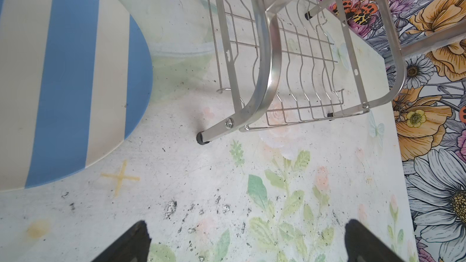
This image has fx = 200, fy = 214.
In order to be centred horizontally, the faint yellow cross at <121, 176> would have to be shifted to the right.
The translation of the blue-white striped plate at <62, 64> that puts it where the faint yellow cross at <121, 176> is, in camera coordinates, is 4.8 centimeters right, 10.1 centimeters down and 1.2 centimeters forward.
